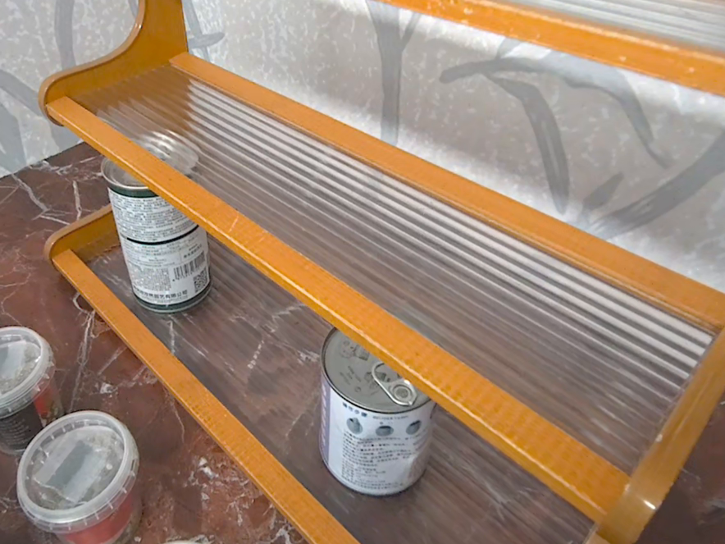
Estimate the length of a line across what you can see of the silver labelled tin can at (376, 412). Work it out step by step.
True span ≈ 6.6 cm
Opposite edges: (322, 412), (432, 414)
Span in pixels = sqrt((432 - 322)^2 + (414 - 412)^2) = 110 px
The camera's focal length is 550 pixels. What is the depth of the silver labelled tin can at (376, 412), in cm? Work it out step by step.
Depth = focal length * true span / span in pixels = 550 * 6.6 / 110 = 33.0 cm
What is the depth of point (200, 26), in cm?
80.7
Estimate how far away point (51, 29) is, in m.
0.732
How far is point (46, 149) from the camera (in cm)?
79.3
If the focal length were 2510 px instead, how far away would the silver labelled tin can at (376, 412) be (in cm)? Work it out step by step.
Depth = focal length * true span / span in pixels = 2510 * 6.6 / 110 = 150.6 cm
